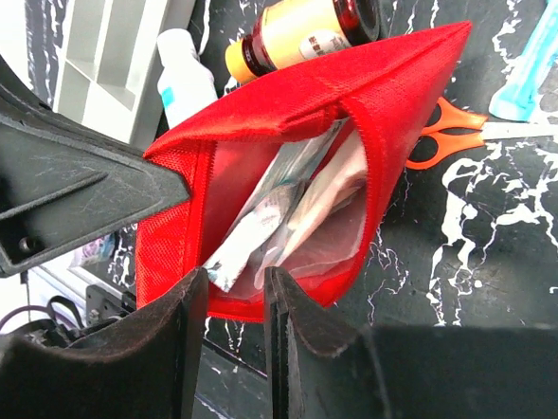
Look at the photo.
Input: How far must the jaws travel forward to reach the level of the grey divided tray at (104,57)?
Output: 27.7 centimeters
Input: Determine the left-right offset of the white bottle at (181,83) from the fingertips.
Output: left 4.6 centimeters
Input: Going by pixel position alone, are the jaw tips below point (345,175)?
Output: yes
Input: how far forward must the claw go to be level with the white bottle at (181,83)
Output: 18.9 centimeters
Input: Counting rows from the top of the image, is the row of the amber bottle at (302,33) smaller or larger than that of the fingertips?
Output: smaller
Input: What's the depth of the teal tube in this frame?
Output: 18.8 centimeters
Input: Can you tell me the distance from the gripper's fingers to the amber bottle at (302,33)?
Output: 15.3 centimeters
